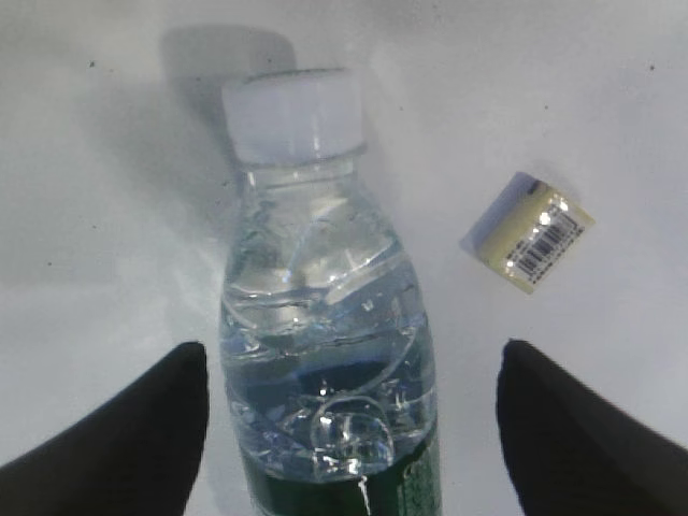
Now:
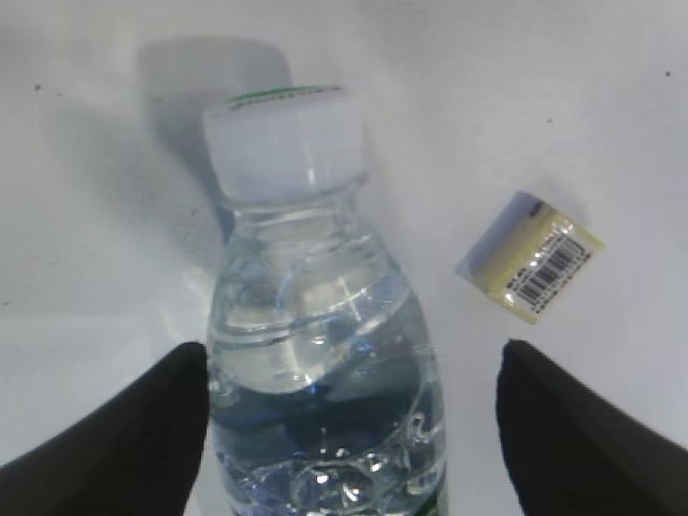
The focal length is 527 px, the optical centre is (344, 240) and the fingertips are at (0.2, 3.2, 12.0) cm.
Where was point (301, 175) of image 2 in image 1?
[307, 143]
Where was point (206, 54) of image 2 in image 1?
[223, 39]
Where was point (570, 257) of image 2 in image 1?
[564, 231]
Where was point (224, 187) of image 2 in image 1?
[238, 151]
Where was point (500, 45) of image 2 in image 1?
[500, 38]
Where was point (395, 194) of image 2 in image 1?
[399, 169]
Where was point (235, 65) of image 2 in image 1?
[247, 51]
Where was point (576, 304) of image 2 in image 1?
[569, 279]
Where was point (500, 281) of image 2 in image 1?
[500, 253]
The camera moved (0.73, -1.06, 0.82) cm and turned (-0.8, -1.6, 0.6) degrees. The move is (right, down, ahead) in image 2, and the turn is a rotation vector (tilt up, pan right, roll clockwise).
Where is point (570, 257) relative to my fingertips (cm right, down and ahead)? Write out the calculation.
Match in image 1: (564, 231)
Lens distortion: small
Corrected for the turn = (564, 231) rotated by (0.8, 1.6, -0.6) degrees = (581, 221)
Shift in y = 221 - 257 = -36 px
Pixels from centre = 221 - 240 = -19 px
Depth = (focal length · move down - pixels from centre · move ahead) / shift = (527 · (-1.06) - (-19) · 0.82) / (-36) = (-558.62 - (-15.58)) / (-36) = -543.04 / (-36) = 15.1 cm
Right of the camera = (x - centre x) · depth / focal length = (570 - 344) · 15.1 / 527 = 6.5 cm
Down from the camera = (y - centre y) · depth / focal length = (257 - 240) · 15.1 / 527 = 0.5 cm
From the fingertips = (right, down, depth) - fingertips = (6.5, 0.5, 15.1) - (0.2, 3.2, 12.0) = (6.3, -2.7, 3.1) cm
Between the fingers? no
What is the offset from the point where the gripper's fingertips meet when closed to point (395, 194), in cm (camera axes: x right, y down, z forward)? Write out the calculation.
Match in image 1: (399, 169)
Lens distortion: small
Corrected for the turn = (399, 169) rotated by (0.8, 1.6, -0.6) degrees = (413, 161)
Shift in y = 161 - 194 = -33 px
Pixels from centre = 161 - 240 = -79 px
Depth = (focal length · move down - pixels from centre · move ahead) / shift = (527 · (-1.06) - (-79) · 0.82) / (-33) = (-558.62 - (-64.78)) / (-33) = -493.84 / (-33) = 15.0 cm
Right of the camera = (x - centre x) · depth / focal length = (395 - 344) · 15.0 / 527 = 1.5 cm
Down from the camera = (y - centre y) · depth / focal length = (194 - 240) · 15.0 / 527 = -1.3 cm
From the fingertips = (right, down, depth) - fingertips = (1.5, -1.3, 15.0) - (0.2, 3.2, 12.0) = (1.3, -4.5, 3.0) cm
Between the fingers? no
